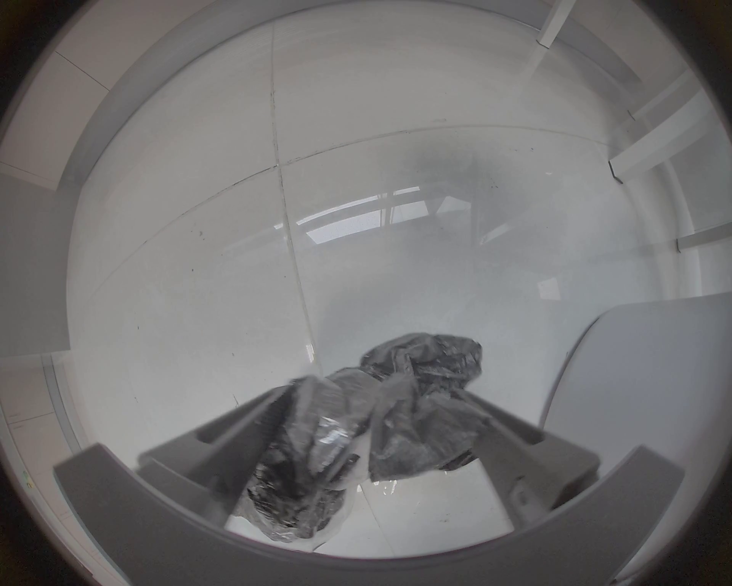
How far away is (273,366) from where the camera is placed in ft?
0.462

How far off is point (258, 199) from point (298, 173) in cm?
4.1

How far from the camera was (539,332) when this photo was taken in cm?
12.8

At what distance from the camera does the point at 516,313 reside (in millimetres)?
131

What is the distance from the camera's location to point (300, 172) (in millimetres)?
144

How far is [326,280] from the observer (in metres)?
0.142

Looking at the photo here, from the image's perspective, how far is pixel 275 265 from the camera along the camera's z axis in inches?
5.66

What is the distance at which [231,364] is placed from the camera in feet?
0.468

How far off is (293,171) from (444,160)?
0.127m

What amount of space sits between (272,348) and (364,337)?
73 mm

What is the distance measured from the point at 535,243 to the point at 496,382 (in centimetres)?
12.0

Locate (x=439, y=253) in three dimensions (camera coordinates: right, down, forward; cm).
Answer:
(5.4, -3.0, 13.8)

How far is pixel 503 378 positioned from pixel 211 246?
0.892ft

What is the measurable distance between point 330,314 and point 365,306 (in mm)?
26

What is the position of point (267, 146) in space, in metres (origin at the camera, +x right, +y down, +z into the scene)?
(-0.092, -0.138, 0.146)

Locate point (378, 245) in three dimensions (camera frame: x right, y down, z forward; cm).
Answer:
(0.9, -3.5, 14.0)

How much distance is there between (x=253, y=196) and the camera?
146 millimetres

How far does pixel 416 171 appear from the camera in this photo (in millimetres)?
139
